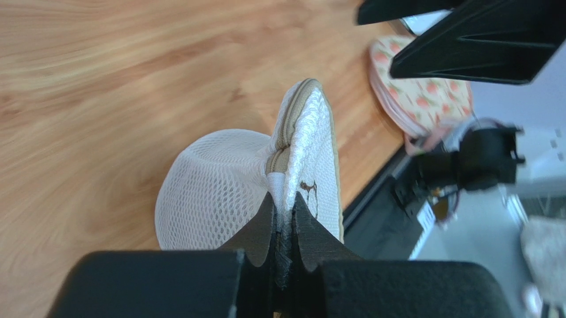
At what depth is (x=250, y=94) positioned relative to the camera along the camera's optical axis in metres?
0.343

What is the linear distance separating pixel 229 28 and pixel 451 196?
1.623ft

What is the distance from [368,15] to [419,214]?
38.4cm

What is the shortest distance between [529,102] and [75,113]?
0.784 metres

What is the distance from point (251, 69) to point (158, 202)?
192 mm

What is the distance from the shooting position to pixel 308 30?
0.419 metres

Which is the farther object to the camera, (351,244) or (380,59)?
(380,59)

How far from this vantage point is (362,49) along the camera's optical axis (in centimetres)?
48.8

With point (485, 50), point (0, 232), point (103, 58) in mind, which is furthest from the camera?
point (103, 58)

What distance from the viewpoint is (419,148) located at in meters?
0.505

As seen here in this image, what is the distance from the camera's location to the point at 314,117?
0.509 ft

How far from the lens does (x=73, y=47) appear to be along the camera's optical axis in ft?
0.811

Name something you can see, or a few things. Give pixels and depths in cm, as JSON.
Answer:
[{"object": "laundry bag", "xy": [212, 191], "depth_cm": 18.0}]

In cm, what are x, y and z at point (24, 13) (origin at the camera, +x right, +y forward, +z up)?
(-21.4, 23.2, 12.1)

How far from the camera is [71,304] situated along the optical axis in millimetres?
30

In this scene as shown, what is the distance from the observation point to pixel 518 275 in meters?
0.678

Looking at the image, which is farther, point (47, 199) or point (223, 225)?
point (47, 199)

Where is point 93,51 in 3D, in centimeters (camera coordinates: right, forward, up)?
(-17.4, 25.5, 10.0)
